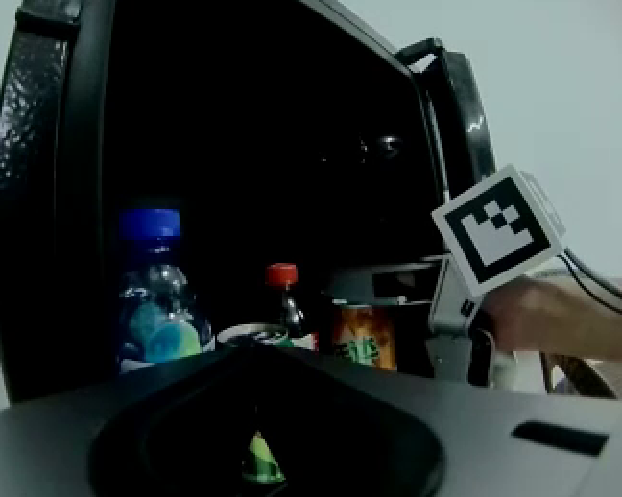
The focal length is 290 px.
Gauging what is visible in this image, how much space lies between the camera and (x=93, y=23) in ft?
0.21

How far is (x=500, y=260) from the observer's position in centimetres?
17.7

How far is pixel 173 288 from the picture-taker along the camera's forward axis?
0.500ft

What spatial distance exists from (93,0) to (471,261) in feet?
0.78

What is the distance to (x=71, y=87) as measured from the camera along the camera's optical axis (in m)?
0.06

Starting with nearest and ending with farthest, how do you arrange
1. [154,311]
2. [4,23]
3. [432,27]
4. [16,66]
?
1. [16,66]
2. [154,311]
3. [4,23]
4. [432,27]

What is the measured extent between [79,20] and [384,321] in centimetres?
29.7

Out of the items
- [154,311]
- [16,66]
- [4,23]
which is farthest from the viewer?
[4,23]

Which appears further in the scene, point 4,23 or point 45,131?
point 4,23

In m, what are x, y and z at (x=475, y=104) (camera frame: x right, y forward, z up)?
(0.196, 0.297, 0.155)

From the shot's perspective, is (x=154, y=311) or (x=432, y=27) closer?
(x=154, y=311)

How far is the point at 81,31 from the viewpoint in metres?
0.06

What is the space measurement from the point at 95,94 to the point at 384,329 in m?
0.28

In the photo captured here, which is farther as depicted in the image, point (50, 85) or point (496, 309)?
point (496, 309)

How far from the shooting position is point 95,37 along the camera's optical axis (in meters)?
0.07

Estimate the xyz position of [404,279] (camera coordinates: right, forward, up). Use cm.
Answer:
(7.3, 23.3, -2.5)

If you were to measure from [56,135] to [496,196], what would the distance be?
9.07 inches

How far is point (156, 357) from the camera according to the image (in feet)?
0.45

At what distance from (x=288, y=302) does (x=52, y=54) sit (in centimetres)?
23.8

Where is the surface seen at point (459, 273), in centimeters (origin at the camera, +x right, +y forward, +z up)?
(9.9, 19.3, -1.8)

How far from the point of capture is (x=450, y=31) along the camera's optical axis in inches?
29.87

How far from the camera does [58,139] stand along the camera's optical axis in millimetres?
62

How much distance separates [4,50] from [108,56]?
0.41 m
